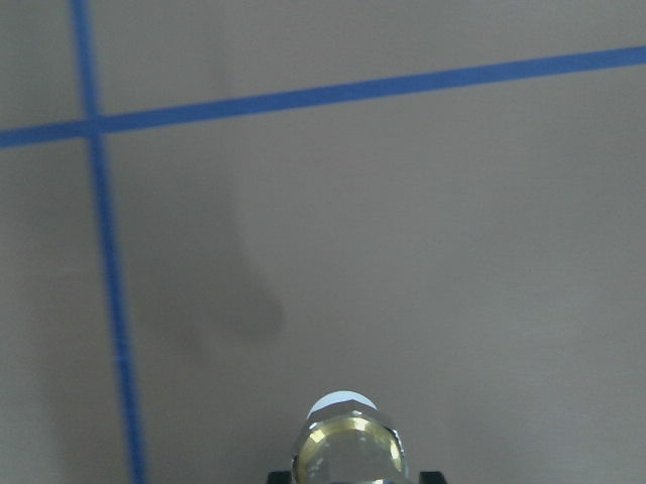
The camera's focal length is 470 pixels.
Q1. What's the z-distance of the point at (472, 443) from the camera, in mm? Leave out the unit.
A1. 294

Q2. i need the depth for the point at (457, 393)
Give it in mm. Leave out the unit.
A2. 289

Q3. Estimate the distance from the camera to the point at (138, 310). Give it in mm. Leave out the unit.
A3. 277

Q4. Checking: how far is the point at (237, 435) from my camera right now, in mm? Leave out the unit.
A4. 289

